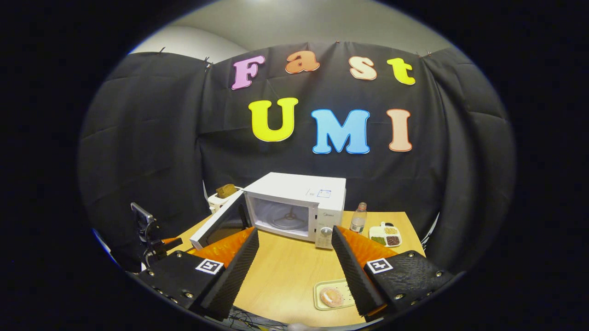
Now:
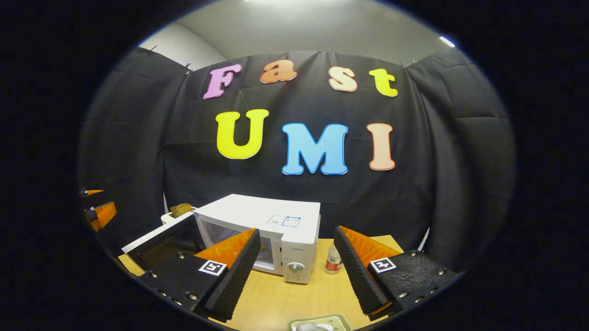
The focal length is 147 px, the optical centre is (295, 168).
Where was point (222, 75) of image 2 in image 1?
[247, 66]
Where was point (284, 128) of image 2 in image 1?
[313, 113]
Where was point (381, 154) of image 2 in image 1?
[399, 137]
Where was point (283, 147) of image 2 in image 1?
[312, 130]
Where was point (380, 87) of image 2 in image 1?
[398, 75]
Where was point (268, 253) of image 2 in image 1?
[302, 223]
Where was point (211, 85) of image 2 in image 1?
[238, 77]
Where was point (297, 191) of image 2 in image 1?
[326, 167]
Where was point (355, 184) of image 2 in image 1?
[377, 163]
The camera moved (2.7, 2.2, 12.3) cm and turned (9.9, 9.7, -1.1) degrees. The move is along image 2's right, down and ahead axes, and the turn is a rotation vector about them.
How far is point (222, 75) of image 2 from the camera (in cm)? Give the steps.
In image 1: (247, 66)
Lens distortion: too large to triangulate
Depth by eye ~ 75.8 cm
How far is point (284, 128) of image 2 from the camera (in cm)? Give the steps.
In image 1: (313, 113)
Lens distortion: too large to triangulate
Depth by eye ~ 75.9 cm
